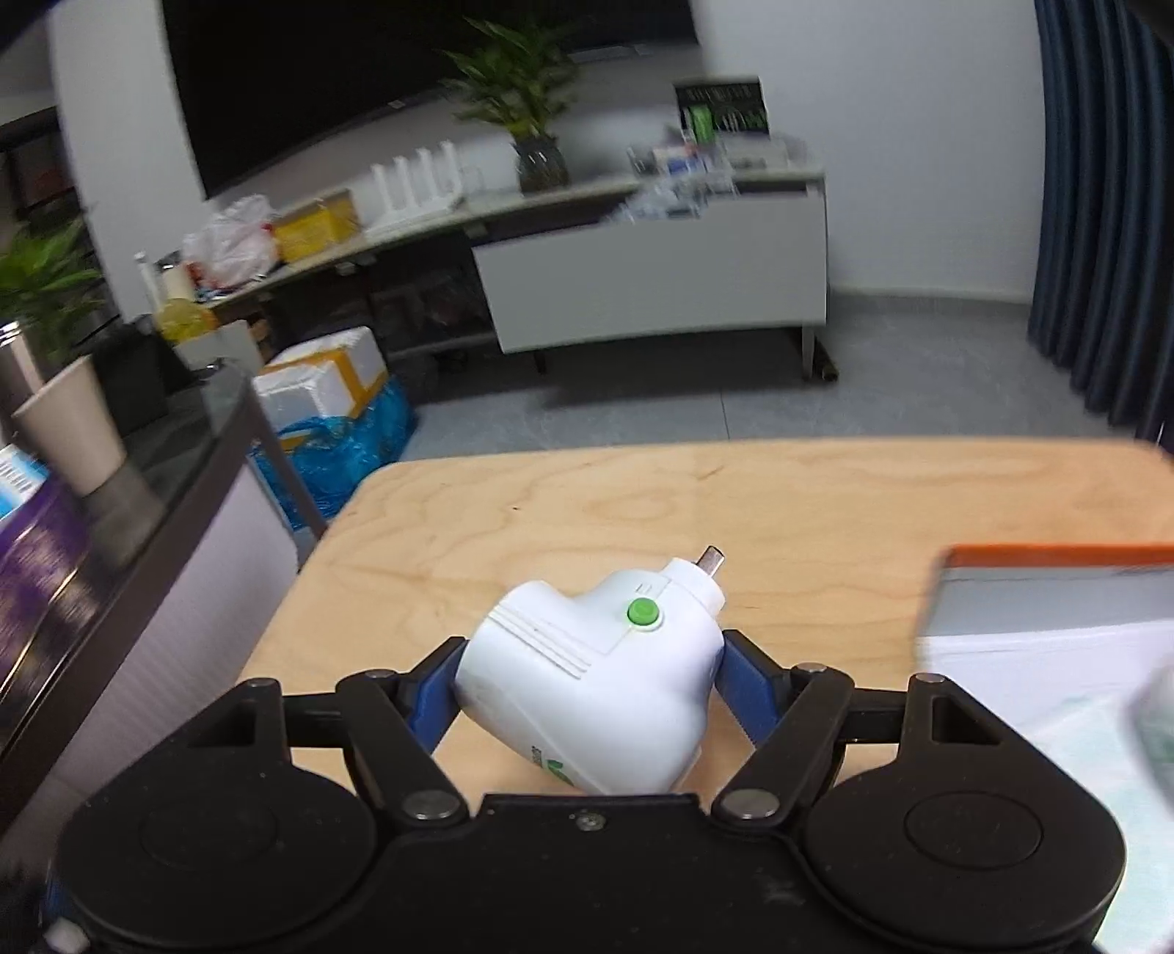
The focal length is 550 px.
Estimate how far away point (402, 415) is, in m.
1.138
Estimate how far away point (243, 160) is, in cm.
104.0
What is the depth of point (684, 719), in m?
0.106
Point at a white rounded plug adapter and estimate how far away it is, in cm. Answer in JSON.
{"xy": [595, 690], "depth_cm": 10.4}
